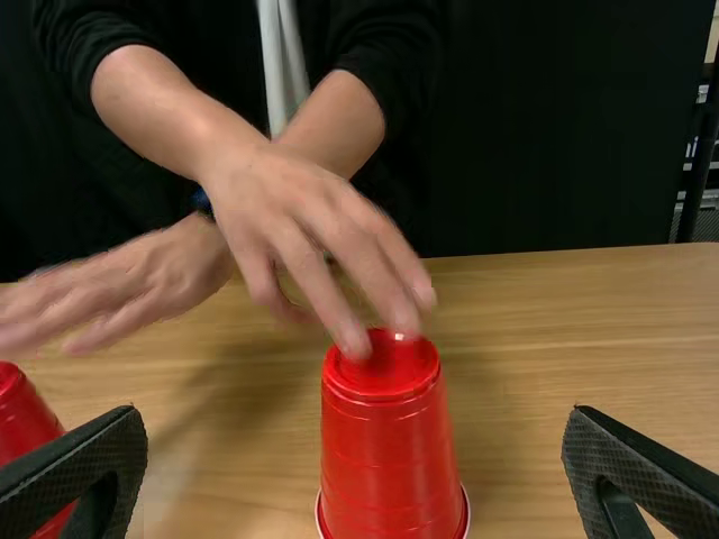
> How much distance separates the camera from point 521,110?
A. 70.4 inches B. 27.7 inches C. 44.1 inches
B. 27.7 inches
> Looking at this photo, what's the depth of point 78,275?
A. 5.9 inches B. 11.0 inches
B. 11.0 inches
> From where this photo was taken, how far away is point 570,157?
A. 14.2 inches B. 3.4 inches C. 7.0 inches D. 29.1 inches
D. 29.1 inches
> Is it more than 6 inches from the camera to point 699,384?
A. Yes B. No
A. Yes
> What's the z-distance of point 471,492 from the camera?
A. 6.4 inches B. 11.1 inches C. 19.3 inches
B. 11.1 inches
